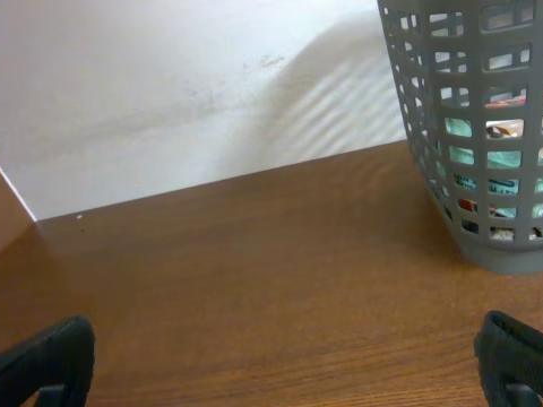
The straight-line distance between the gripper tips and the basket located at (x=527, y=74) is 21.1 cm.
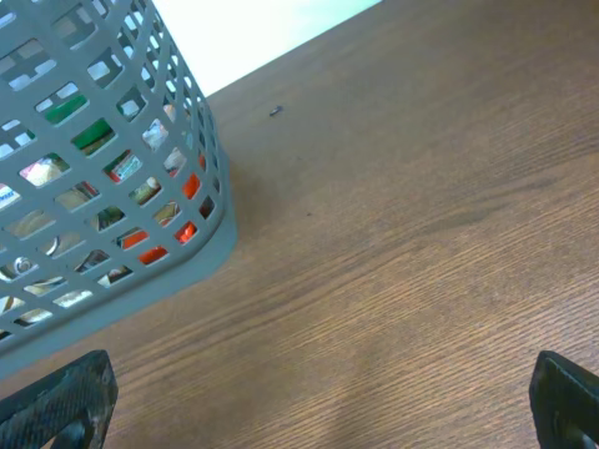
The straight-line distance between the gripper tips and the basket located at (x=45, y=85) is 21.1 cm.
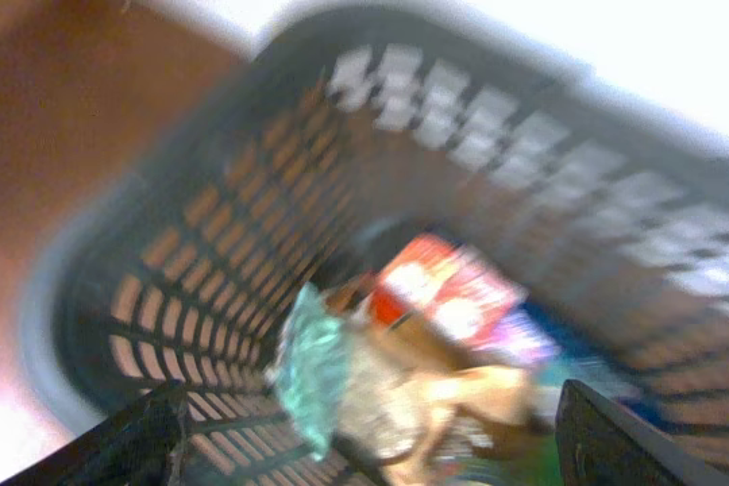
The straight-line distance between the gripper tips and the teal crinkly bag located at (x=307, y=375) is 32.7 cm.
